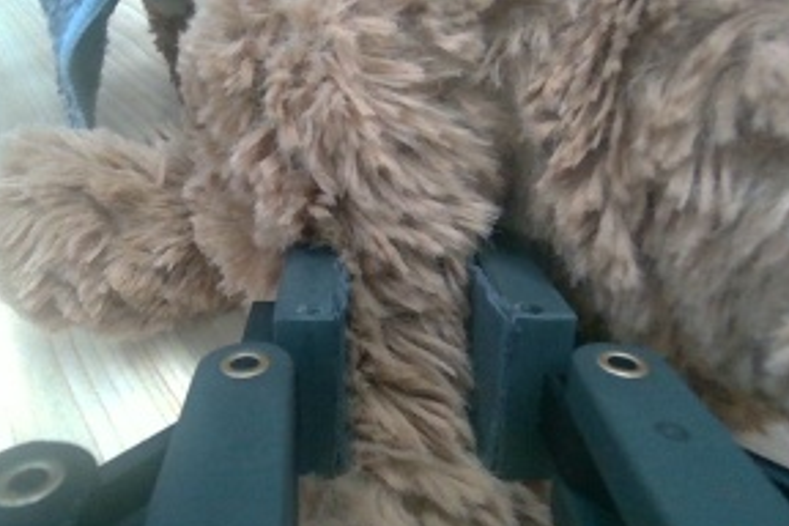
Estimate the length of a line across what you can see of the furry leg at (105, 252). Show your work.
True size: about 5.1 cm
Edges: (105, 132), (105, 330)
Size in pixels = 330 - 132 = 198 px
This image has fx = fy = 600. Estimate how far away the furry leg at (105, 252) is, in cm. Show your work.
Depth = focal length * true size / size in pixels = 600 * 5.1 / 198 = 15.5 cm
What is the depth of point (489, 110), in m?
0.086
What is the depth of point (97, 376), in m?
0.164
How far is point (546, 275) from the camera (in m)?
0.088
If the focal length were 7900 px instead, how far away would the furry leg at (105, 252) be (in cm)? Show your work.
Depth = focal length * true size / size in pixels = 7900 * 5.1 / 198 = 203.5 cm
